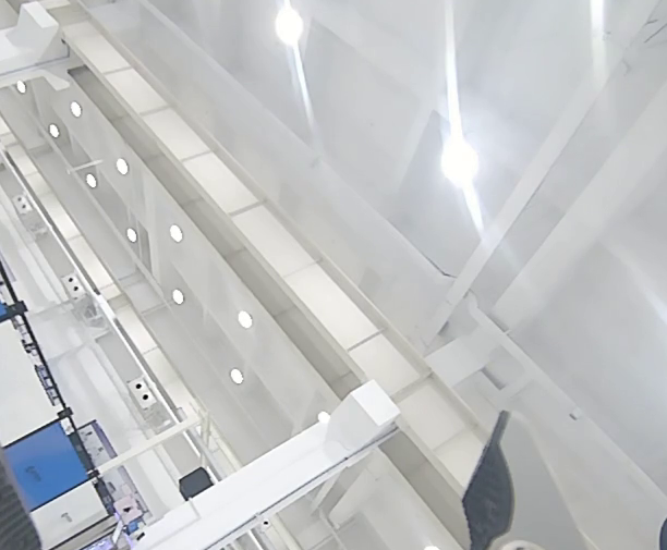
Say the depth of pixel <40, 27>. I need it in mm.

Close to 7344 mm.

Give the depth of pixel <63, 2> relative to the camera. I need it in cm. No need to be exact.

It's roughly 795 cm from the lens.

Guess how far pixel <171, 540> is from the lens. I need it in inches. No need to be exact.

Estimated at 208 in.

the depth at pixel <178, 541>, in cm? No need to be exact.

The camera is 528 cm from pixel <178, 541>.

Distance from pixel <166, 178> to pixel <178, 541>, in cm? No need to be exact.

Just about 491 cm.

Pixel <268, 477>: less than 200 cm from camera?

No.

